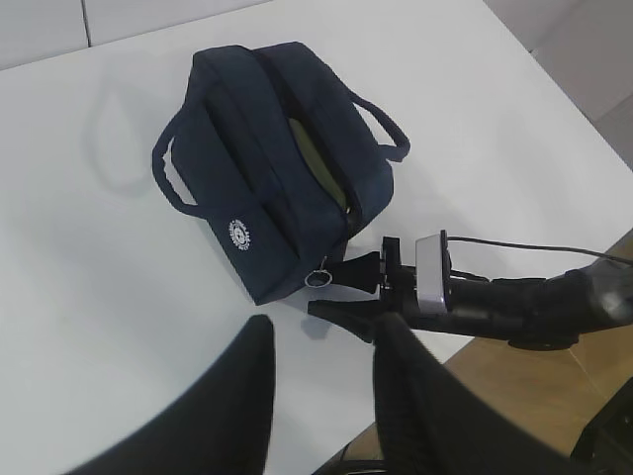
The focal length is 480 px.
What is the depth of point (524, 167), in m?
0.789
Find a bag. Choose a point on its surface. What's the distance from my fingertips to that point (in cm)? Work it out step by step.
Where the fingertips would meet: at (327, 365), depth ≈ 12.0 cm
Bag: at (284, 168), depth ≈ 44.4 cm
Ahead = object depth - fingertip depth = 44.4 - 12.0 = 32.4 cm
Right of the fingertips ≈ -3.2 cm
Down from the fingertips ≈ -8.4 cm
Straight-line distance = √(ahead² + right² + down²) = √(32.4² + (-3.2)² + (-8.4)²) = 33.6 cm
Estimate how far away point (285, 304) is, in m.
0.570
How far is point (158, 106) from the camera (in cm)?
63.3
